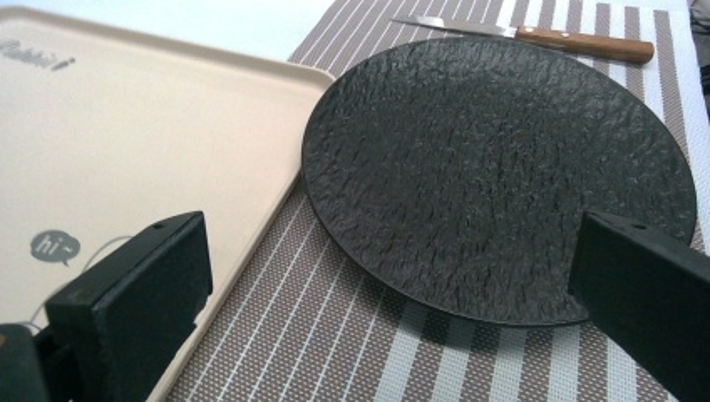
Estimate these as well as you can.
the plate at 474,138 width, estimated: 20.3 cm.
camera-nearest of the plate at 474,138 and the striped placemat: The striped placemat.
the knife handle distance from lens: 27.1 cm.
